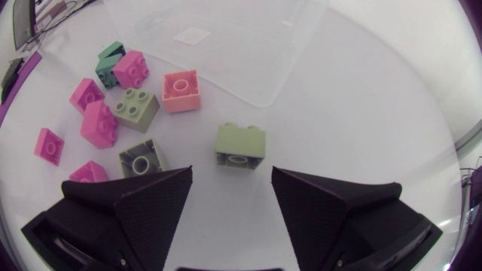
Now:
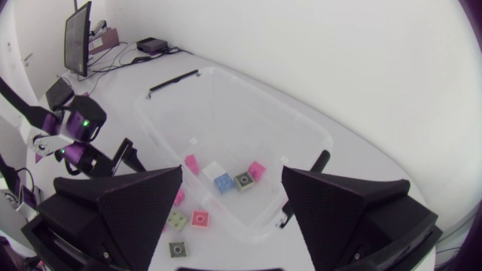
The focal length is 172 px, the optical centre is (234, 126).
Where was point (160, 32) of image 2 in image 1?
out of view
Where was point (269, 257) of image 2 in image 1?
[332, 142]
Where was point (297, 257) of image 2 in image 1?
[365, 139]
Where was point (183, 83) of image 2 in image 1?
out of view
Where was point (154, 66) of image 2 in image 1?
out of view
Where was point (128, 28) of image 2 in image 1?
out of view
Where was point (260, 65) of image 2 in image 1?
out of view
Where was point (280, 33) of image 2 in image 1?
out of view
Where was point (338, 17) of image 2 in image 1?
out of view
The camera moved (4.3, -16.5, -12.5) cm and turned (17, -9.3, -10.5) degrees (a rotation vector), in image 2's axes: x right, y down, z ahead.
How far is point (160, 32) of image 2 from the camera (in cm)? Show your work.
Same point in image 1: out of view, so can't triangulate
Depth ≈ 93.5 cm
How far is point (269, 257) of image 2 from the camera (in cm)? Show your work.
Same point in image 1: (332, 142)
Lens distortion: too large to triangulate
Depth ≈ 24.3 cm
